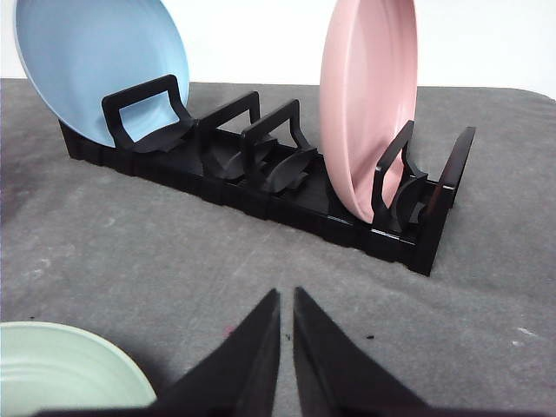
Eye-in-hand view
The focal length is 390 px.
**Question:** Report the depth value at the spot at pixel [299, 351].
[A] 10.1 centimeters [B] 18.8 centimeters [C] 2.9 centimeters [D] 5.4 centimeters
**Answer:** [A] 10.1 centimeters

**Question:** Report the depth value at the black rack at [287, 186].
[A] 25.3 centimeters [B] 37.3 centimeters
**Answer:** [B] 37.3 centimeters

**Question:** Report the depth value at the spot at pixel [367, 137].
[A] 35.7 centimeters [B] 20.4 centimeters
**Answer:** [A] 35.7 centimeters

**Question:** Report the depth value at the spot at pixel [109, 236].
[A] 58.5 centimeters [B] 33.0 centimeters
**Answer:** [B] 33.0 centimeters

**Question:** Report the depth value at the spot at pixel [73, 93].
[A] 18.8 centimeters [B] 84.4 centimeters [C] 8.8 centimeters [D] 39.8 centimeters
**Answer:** [D] 39.8 centimeters

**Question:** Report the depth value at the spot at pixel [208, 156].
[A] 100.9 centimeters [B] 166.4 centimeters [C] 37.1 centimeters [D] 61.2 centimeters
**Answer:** [C] 37.1 centimeters

